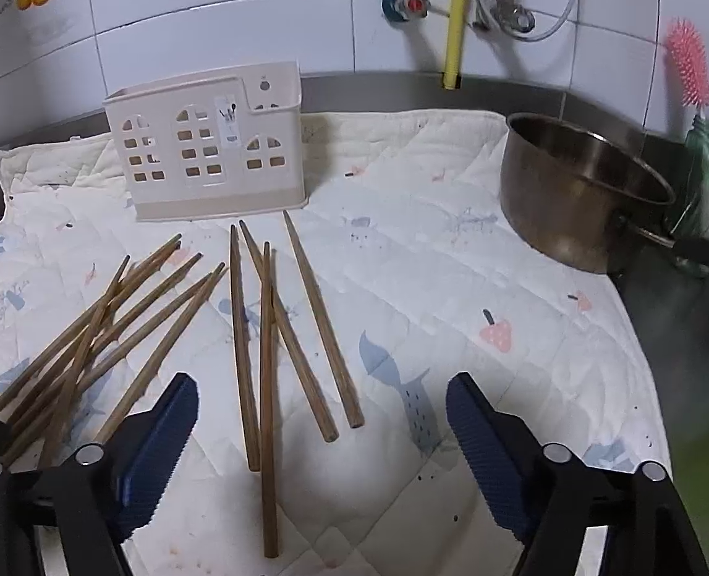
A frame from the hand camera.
### What's the 3D distance the spot at 35,230 to the spot at 195,150 (centimetres)?
26.4

### Please tell me the depth of the spot at 1,376 as seen from the camera. In centimetres, please.
20.2

### Is the spot at 195,150 further back in the scene than the spot at 306,101?
no

### Find out if the spot at 290,94 is farther than 60 centimetres from the camera
no

### how far between the spot at 1,376 and the spot at 261,150
In centimetres, please.
31.1

